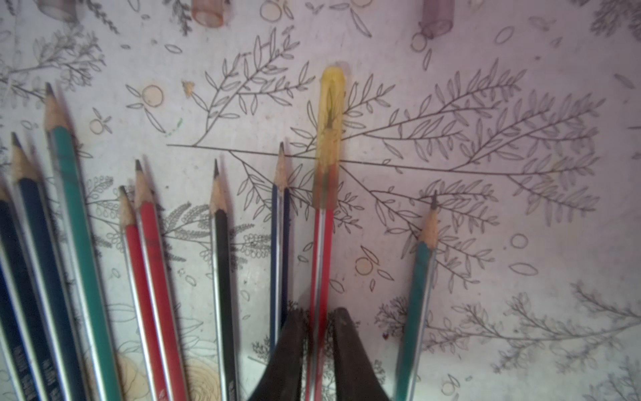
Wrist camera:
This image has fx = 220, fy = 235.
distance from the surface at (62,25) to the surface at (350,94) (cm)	11.8
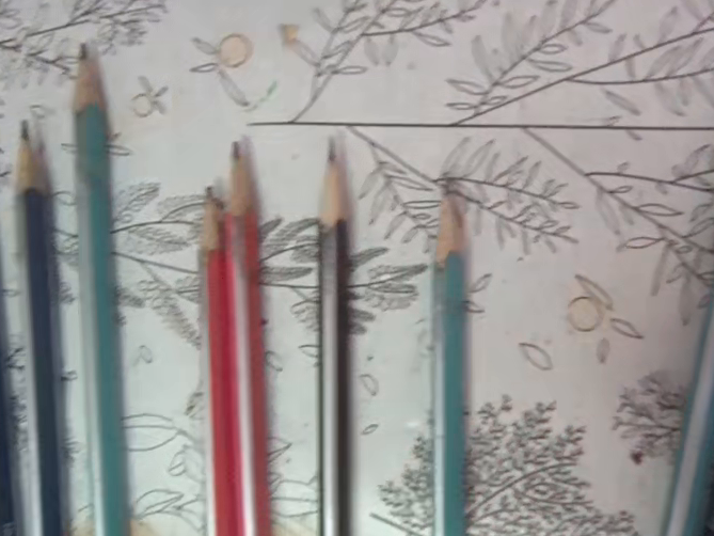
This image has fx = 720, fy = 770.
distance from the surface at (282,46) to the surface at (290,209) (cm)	3.9
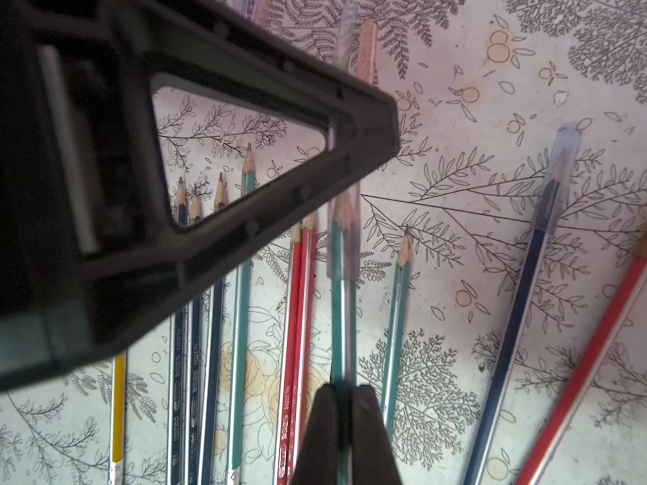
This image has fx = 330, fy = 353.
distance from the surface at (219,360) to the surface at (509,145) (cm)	19.2
